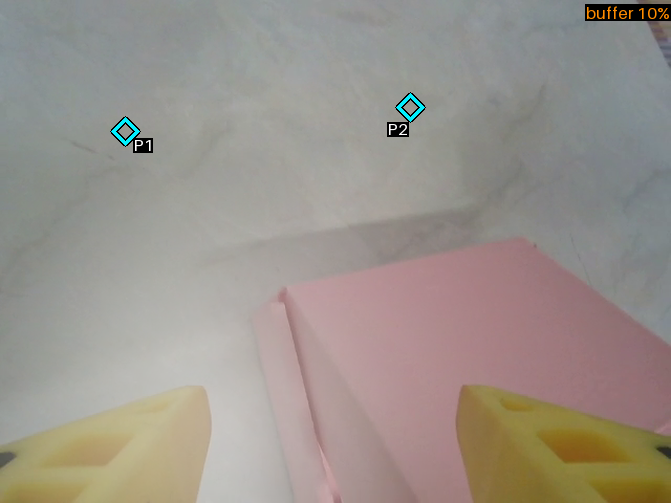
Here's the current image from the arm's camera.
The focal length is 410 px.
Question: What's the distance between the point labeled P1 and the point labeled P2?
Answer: approximately 174 mm

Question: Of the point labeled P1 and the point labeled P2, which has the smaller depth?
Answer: the point labeled P1

